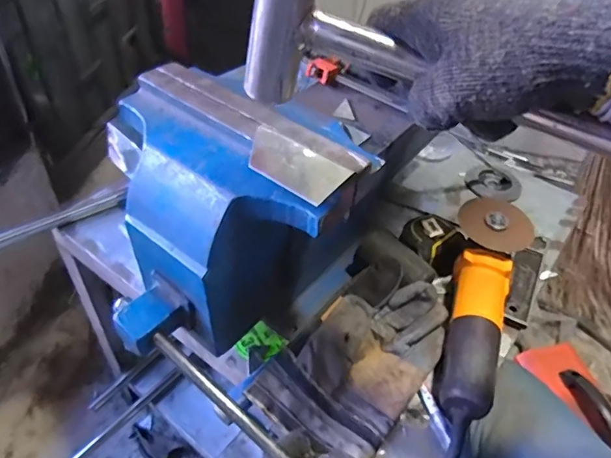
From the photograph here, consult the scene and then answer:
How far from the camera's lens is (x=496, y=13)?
268mm

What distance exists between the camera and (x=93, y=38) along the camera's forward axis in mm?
1351

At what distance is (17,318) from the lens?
112.8 centimetres

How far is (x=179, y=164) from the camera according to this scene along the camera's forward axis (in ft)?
1.421

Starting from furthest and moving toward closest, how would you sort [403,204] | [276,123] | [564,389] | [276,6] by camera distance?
1. [564,389]
2. [403,204]
3. [276,123]
4. [276,6]

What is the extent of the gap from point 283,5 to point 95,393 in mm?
1027

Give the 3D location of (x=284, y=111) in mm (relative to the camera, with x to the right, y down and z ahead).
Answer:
(-22, -119, 493)

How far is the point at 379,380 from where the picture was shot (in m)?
0.552

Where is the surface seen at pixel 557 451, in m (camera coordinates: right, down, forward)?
(0.273, 0.242, 0.528)

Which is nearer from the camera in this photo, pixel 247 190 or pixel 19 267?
pixel 247 190

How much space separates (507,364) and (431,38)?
47.4 cm

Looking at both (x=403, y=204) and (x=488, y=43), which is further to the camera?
(x=403, y=204)

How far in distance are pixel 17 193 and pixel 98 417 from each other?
516mm

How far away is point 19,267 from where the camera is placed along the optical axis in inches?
43.44

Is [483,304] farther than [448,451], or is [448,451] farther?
[483,304]

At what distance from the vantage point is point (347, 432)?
0.507m

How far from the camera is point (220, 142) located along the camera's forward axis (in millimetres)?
453

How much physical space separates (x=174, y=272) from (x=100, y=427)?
2.493 feet

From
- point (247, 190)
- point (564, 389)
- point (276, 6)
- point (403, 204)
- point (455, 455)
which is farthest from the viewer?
point (564, 389)

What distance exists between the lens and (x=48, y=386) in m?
1.083

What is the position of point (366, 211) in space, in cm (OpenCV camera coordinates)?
(9.3, -2.6, 73.9)

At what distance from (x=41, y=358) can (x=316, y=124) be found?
97.8 centimetres

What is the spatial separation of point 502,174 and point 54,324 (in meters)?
1.070
